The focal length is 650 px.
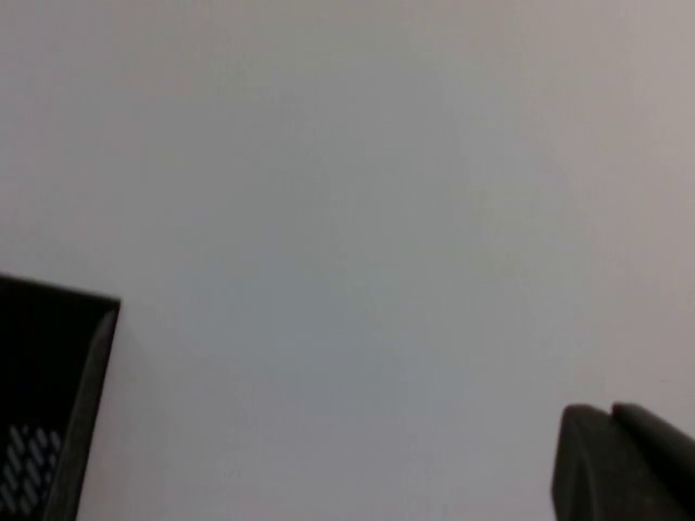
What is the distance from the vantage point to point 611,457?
9.2 centimetres

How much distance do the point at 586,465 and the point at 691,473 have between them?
0.01 metres

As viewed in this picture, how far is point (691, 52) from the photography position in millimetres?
475

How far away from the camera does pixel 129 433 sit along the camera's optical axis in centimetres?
46.0

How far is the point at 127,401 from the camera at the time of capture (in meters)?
0.46

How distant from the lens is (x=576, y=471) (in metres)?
0.10

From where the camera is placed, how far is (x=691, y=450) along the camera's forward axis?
9.5 centimetres

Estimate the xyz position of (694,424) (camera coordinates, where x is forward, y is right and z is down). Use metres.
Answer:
(0.470, 0.252, 0.112)

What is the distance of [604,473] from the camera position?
8.8cm

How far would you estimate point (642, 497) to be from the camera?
0.268 feet

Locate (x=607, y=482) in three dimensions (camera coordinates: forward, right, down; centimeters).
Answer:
(8.5, 3.5, 2.8)

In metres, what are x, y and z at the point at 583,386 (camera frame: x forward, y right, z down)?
(0.466, 0.172, 0.084)

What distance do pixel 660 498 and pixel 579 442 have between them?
19 mm

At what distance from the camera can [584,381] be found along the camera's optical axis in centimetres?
46.6
